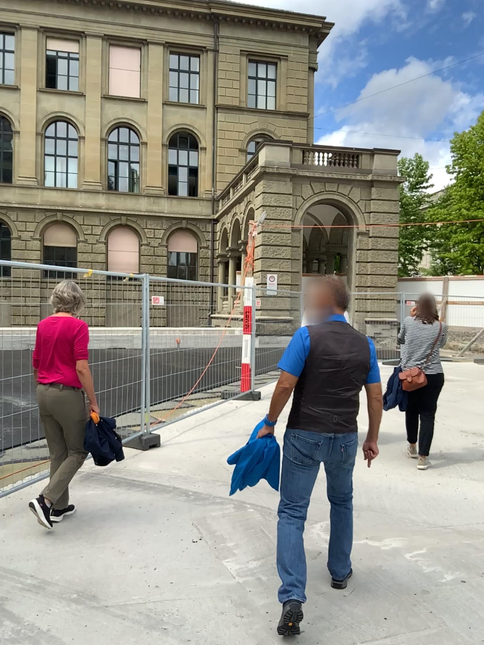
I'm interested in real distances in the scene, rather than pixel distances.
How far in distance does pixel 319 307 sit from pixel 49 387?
2.18 m

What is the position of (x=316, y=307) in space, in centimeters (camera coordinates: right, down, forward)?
(40, -8, 293)

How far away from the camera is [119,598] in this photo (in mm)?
3029

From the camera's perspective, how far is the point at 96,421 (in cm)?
405

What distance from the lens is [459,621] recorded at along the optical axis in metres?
2.73

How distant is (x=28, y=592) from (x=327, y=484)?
177 centimetres

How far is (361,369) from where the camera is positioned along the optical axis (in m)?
2.83

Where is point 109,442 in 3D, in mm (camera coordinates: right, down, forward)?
(-962, 870, 4024)

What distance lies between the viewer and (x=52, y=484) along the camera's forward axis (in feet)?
13.1

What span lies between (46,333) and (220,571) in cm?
203

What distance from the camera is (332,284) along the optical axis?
2955mm

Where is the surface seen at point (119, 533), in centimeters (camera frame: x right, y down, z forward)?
(-85, 147, 387)

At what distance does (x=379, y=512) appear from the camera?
164 inches

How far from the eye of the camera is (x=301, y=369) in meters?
2.83

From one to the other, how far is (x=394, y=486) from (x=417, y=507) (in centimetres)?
48

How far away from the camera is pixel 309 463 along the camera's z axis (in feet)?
9.19

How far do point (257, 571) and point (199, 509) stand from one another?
1.04 m

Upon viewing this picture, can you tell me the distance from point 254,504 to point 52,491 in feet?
4.99
